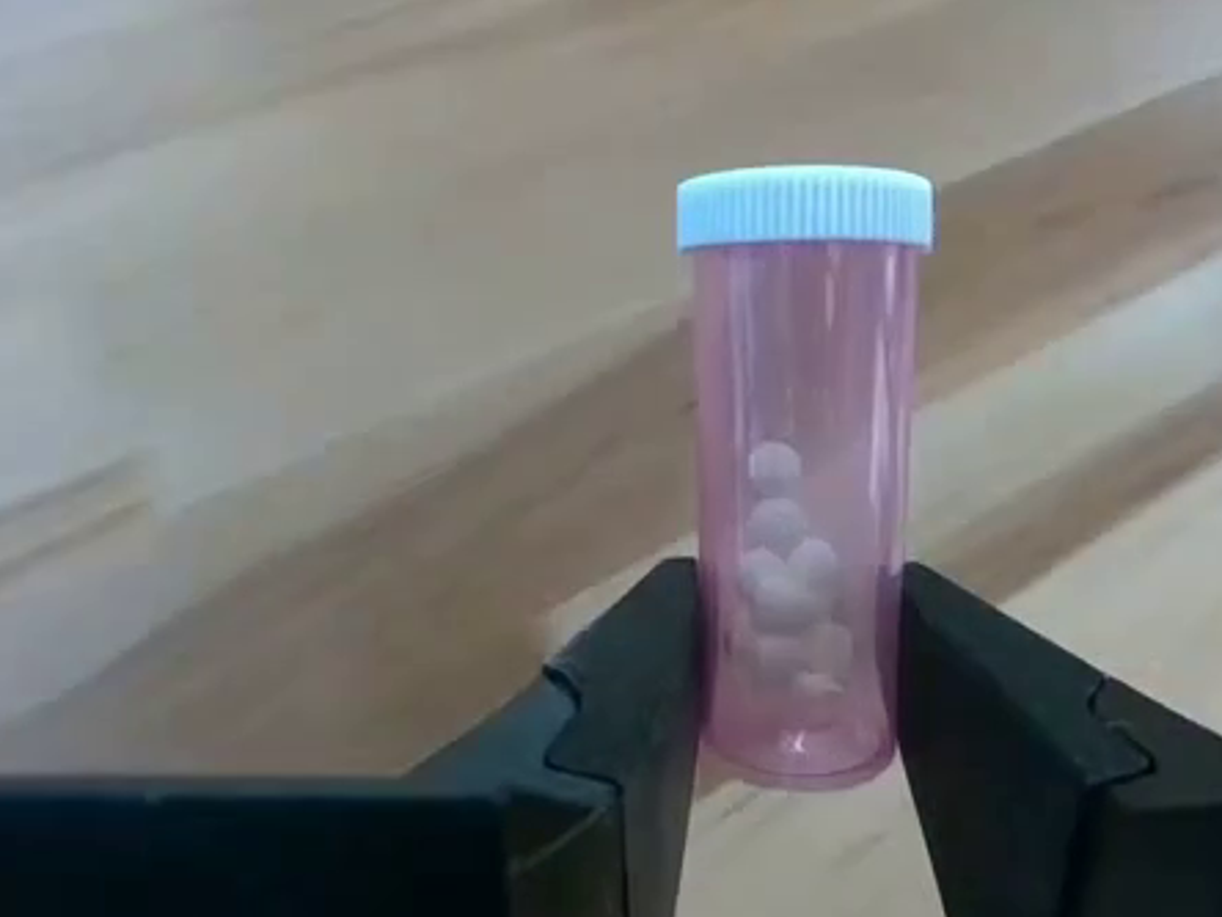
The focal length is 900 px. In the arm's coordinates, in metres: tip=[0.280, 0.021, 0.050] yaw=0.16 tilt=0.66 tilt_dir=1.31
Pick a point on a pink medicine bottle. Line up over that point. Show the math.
Pink medicine bottle: at (802, 472)
Spot straight below the gripper: (809, 606)
Error right in the picture ≈ -0.008 m
Error up in the picture ≈ 0.012 m
Picture right, in the arm's axes = (cos(yaw), sin(yaw)) = (cos(0.16), sin(0.16)) = (0.987, 0.159)
Picture up, in the arm's axes = (-sin(yaw), cos(yaw)) = (-0.159, 0.987)
Move = error right · picture right + error up · picture up = -0.008 · (0.987, 0.159) + 0.012 · (-0.159, 0.987) = (-0.010, 0.011) m
Goal = tip + move = (0.280, 0.021) + (-0.010, 0.011) = (0.270, 0.032) m
Length of the move = √((-0.010)² + 0.011²) = 0.015 m
Already lined up (within 0.02 m)? 0.015 < 0.02, so yes
